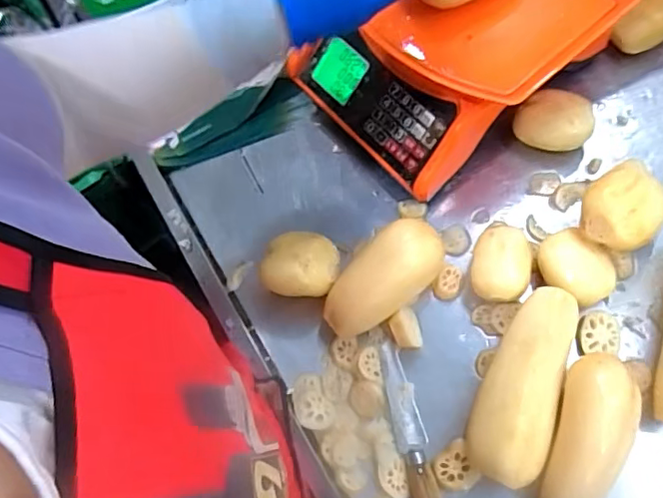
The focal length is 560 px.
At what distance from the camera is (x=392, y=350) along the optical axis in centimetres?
56.3

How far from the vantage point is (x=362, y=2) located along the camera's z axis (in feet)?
1.39

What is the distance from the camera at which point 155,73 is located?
0.43m

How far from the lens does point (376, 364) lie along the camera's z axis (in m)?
0.55

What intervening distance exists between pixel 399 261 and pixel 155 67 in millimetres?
264

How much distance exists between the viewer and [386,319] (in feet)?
1.82

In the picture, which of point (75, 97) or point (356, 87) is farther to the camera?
point (356, 87)

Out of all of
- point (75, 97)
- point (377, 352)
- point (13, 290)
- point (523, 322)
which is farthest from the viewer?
point (377, 352)

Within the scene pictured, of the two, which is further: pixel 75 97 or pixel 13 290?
pixel 75 97

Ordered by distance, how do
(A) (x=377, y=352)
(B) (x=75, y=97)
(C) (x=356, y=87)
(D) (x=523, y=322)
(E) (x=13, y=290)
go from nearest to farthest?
1. (E) (x=13, y=290)
2. (B) (x=75, y=97)
3. (D) (x=523, y=322)
4. (A) (x=377, y=352)
5. (C) (x=356, y=87)

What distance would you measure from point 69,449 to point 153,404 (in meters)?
0.04

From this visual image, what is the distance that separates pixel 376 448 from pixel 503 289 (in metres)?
0.20

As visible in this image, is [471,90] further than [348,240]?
No

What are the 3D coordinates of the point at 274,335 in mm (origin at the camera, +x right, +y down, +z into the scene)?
(-57, 92, 590)

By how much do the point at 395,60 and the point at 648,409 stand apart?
0.42 metres

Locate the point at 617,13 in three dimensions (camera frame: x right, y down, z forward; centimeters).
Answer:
(27.9, -22.7, 53.0)

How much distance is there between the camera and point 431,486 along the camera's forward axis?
0.49m

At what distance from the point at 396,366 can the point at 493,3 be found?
375 mm

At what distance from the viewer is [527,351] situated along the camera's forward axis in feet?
1.60

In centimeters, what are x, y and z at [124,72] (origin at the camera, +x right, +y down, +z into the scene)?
(-14.6, -12.6, 42.7)

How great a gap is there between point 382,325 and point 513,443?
0.571 feet

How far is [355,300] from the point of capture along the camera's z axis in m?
0.54

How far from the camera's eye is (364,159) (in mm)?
652
